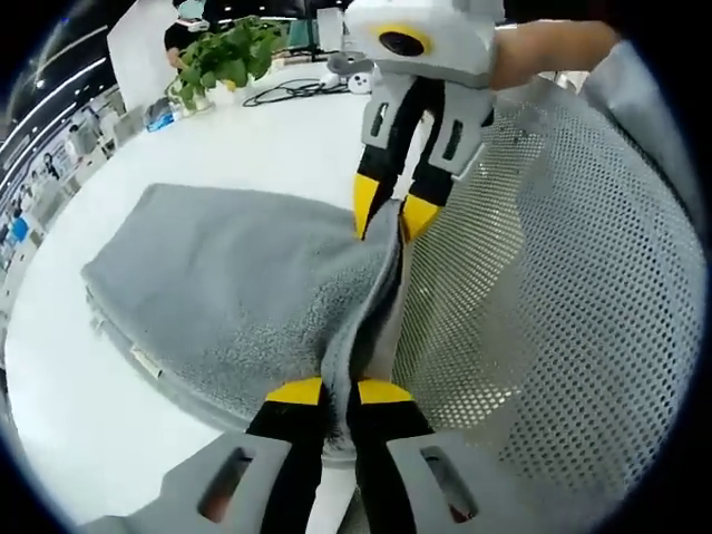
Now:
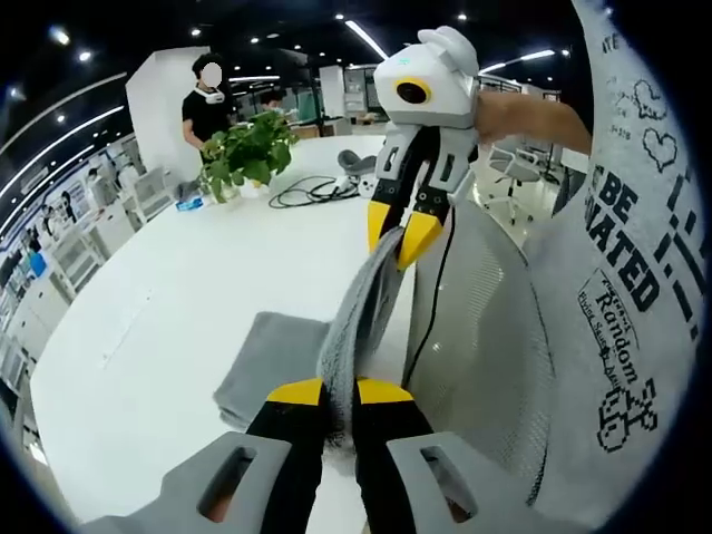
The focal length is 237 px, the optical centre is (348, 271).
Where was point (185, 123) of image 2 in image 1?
[168, 52]
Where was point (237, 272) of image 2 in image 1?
[187, 162]
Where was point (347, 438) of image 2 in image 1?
on the gripper
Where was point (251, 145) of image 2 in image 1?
[226, 45]
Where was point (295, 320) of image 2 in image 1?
[240, 197]
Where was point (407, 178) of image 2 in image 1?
moved
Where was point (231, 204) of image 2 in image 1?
[203, 113]
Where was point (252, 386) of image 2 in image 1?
[159, 293]
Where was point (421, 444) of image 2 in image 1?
on the gripper
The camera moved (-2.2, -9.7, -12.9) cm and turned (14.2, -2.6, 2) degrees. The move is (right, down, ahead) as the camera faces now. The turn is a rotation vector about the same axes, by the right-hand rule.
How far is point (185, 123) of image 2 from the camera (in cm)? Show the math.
In image 1: (168, 52)
Lens distortion: too large to triangulate
Depth ≈ 105.3 cm
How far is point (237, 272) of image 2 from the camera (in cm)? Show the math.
In image 1: (187, 162)
Lens distortion: too large to triangulate
Depth ≈ 48.1 cm
